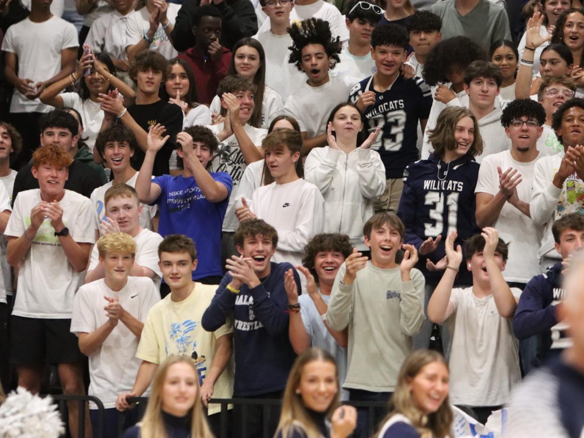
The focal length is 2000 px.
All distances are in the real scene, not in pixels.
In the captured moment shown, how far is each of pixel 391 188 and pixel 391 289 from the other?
3.48 m

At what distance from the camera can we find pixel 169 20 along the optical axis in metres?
21.9

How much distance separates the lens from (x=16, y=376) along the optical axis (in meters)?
16.5

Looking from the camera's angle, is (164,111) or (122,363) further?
(164,111)

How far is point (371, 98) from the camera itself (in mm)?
16238

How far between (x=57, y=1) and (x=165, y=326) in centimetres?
1017

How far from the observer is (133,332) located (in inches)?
532

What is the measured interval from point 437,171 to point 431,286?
102 centimetres

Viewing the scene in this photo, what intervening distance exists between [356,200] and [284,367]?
101 inches

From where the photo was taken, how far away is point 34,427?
10.5 m

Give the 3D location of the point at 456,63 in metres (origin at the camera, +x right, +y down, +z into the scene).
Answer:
(1.40, -1.33, 17.05)

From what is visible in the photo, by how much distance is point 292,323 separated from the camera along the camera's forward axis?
41.8ft

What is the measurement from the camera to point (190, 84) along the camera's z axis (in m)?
18.2

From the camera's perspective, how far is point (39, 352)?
47.8 feet

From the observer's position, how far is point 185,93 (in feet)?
59.6

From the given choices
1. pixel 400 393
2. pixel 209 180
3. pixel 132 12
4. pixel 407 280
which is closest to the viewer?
pixel 400 393

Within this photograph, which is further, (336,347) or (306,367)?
(336,347)

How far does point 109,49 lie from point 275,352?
30.7 ft

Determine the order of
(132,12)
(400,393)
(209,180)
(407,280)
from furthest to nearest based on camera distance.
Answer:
1. (132,12)
2. (209,180)
3. (407,280)
4. (400,393)

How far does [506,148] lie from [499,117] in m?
0.25

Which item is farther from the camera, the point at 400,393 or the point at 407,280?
the point at 407,280

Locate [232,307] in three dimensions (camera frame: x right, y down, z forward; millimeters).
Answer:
(-385, 571, 12904)

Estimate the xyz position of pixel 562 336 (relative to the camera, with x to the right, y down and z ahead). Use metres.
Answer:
(1.66, 0.73, 12.31)
